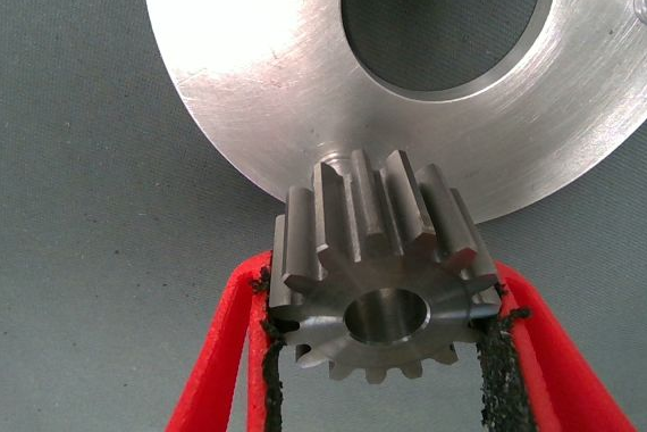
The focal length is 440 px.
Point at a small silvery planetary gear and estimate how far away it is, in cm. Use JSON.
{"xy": [384, 270], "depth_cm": 7.3}
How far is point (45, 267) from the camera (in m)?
0.141
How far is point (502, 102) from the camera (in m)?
0.118
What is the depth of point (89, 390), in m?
0.174
